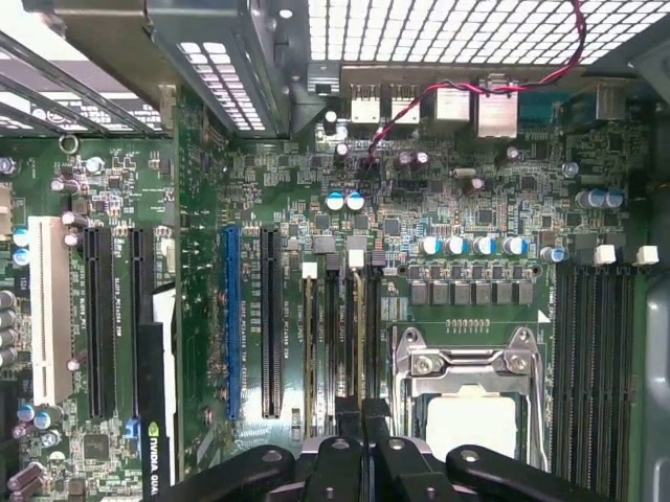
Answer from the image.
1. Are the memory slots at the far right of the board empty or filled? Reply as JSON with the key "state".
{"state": "empty"}
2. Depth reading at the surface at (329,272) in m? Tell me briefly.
0.188 meters.
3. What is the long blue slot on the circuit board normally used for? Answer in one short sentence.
It is used to plug an expansion card into the motherboard.
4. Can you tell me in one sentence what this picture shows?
It shows the inside of a computer seen from above, with a green motherboard, expansion slots, memory slots and a processor socket, and a black gripper reaching in from the bottom edge.
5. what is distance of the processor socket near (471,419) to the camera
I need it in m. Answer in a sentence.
Its depth is about 0.198 meters.
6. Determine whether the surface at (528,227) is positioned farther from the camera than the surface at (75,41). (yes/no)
Yes.
